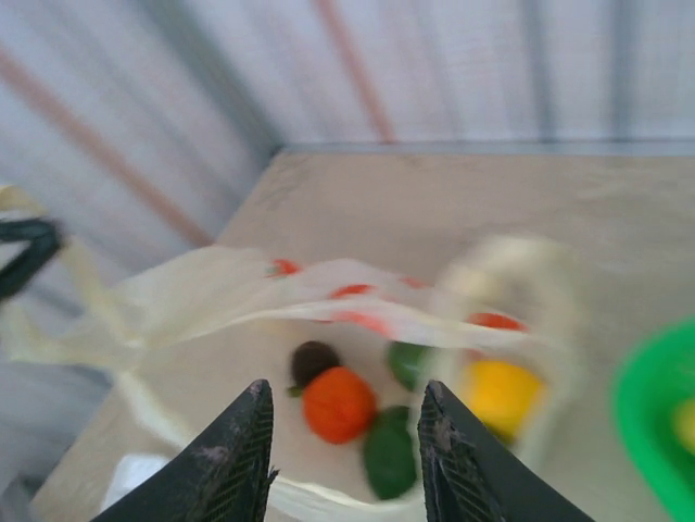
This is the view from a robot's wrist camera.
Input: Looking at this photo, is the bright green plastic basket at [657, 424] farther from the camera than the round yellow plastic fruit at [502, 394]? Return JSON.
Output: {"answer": false}
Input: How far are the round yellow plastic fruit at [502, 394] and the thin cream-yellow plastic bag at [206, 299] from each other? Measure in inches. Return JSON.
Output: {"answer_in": 9.5}
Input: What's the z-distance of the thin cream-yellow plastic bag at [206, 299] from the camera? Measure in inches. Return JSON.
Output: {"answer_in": 11.3}
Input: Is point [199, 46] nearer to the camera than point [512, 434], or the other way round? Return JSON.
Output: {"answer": "point [512, 434]"}
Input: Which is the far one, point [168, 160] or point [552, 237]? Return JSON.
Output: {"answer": "point [168, 160]"}
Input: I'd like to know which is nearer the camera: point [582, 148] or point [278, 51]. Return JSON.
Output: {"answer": "point [582, 148]"}
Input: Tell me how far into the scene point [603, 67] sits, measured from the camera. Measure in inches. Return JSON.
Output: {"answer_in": 18.7}
